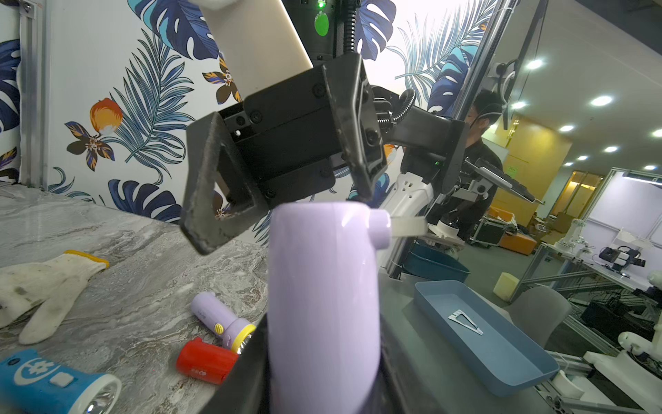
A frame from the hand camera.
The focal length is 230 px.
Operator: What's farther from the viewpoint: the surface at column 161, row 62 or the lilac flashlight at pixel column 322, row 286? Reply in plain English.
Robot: As for the surface at column 161, row 62 and the lilac flashlight at pixel column 322, row 286, the farther away is the surface at column 161, row 62.
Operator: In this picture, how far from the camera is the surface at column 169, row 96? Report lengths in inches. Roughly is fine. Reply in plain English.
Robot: Along the camera's viewing axis, the surface at column 169, row 96 is 23 inches out.
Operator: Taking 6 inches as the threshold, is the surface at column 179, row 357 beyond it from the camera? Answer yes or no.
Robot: Yes.
